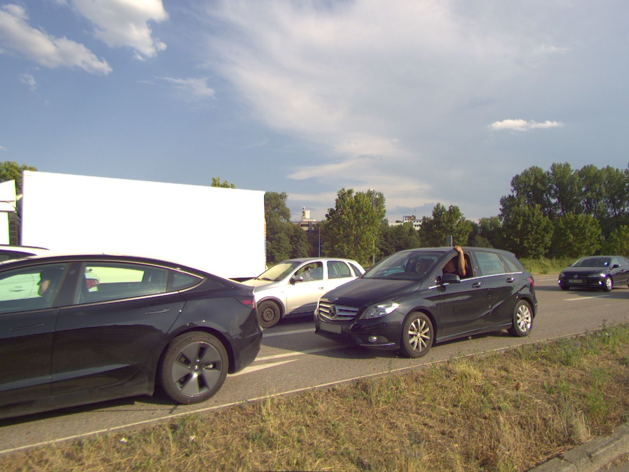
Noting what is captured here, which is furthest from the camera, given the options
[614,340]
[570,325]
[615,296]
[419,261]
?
[615,296]

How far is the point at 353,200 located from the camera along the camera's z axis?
43.0 meters

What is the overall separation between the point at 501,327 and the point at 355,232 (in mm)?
35625

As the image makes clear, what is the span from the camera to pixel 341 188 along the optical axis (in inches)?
1691

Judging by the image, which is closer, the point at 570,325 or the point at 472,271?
the point at 472,271

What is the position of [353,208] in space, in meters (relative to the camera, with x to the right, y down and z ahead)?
(4.16, -2.83, 42.24)

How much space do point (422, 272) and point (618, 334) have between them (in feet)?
9.53

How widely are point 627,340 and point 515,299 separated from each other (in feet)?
5.26

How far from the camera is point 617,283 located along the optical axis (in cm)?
1829

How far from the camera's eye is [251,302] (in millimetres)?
4238

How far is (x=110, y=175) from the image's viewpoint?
9479 mm

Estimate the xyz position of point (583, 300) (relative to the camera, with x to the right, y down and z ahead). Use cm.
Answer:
(800, 185, 1192)

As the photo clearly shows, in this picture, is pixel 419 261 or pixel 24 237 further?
pixel 24 237

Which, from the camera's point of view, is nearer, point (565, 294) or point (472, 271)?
point (472, 271)

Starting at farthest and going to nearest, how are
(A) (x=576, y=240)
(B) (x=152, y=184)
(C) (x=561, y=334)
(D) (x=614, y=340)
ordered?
1. (A) (x=576, y=240)
2. (B) (x=152, y=184)
3. (C) (x=561, y=334)
4. (D) (x=614, y=340)

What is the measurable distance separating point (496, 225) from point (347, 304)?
6054 cm

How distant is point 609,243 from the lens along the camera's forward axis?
73.8 m

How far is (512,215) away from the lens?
2307 inches

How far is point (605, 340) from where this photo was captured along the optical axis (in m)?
5.52

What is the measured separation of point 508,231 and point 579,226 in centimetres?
1663

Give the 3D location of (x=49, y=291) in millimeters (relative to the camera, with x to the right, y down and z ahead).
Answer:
(-2397, 482, 3385)

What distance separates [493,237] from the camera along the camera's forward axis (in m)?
61.0

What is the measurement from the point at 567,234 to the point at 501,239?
14584 millimetres
